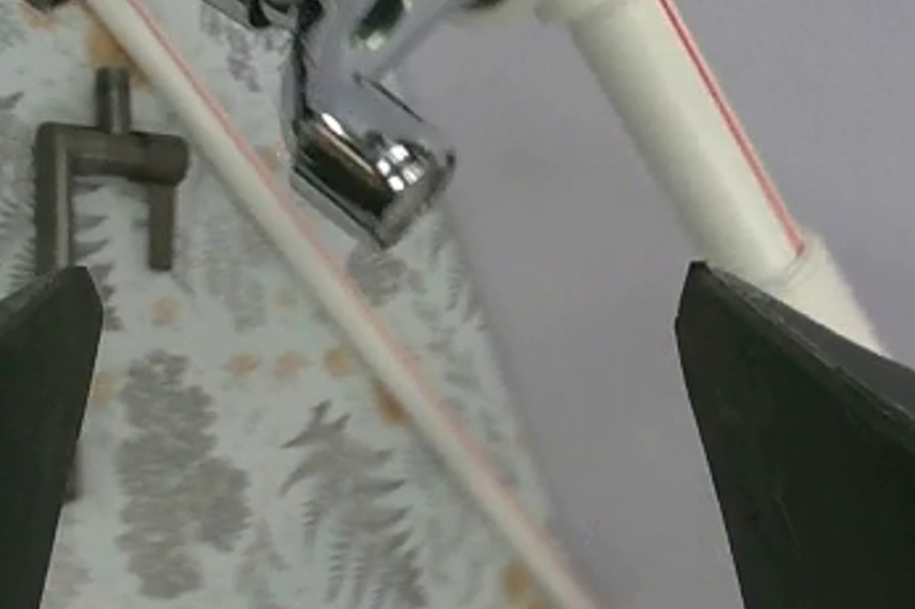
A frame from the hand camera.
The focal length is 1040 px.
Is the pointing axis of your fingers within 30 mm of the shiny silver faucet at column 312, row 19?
Yes
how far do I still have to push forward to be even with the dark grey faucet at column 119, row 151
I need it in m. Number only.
0.284
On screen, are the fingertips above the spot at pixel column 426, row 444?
Yes
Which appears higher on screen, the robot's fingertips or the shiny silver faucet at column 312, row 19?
The shiny silver faucet at column 312, row 19
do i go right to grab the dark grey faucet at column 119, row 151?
No
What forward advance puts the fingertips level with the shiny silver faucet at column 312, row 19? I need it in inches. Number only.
2.2
